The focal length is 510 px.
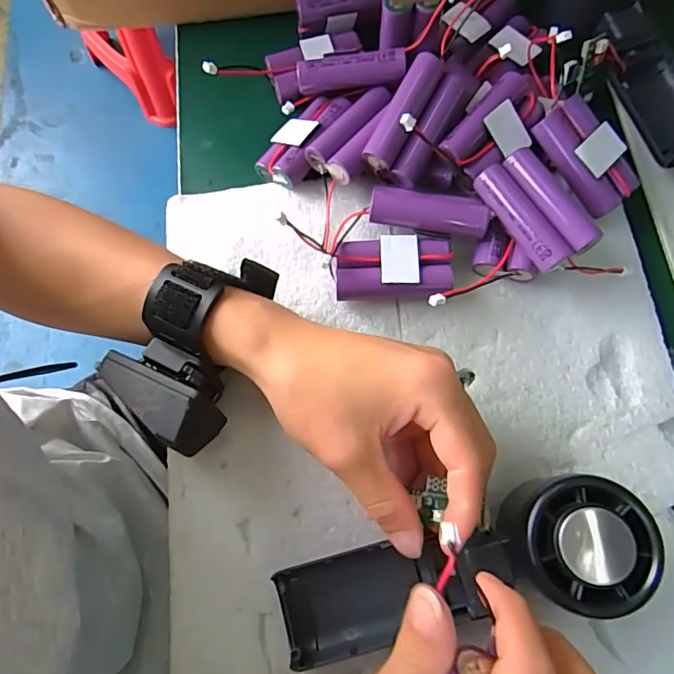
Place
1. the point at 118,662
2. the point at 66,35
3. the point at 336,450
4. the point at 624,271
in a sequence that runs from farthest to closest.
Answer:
the point at 66,35 → the point at 118,662 → the point at 624,271 → the point at 336,450

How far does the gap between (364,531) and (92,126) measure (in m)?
1.418

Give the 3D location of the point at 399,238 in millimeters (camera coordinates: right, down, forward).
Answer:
(36, -56, 290)

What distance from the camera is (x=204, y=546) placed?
0.846 ft

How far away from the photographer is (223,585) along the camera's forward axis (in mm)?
252

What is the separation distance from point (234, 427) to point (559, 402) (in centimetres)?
17.9

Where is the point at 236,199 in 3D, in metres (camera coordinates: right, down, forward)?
(-0.064, -0.088, 0.327)

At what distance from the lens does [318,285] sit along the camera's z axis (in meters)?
0.304

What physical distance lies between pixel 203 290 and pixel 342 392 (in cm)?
8.4

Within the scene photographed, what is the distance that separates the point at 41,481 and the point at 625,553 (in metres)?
0.308

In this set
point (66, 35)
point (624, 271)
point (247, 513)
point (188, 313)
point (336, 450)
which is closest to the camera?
point (336, 450)

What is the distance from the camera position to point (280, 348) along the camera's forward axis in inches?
8.91

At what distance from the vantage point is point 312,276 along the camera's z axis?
0.306 metres

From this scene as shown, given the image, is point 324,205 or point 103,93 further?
point 103,93

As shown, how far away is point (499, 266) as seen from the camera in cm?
28.9

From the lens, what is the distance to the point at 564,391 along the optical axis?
0.284m

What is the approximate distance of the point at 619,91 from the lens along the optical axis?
326mm

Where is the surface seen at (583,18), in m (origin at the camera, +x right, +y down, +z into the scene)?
(0.171, -0.221, 0.358)

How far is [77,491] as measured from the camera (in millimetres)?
374

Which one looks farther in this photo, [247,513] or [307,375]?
[247,513]

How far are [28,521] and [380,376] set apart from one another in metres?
0.212

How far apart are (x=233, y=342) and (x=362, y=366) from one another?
62 millimetres

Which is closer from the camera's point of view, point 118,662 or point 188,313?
point 188,313
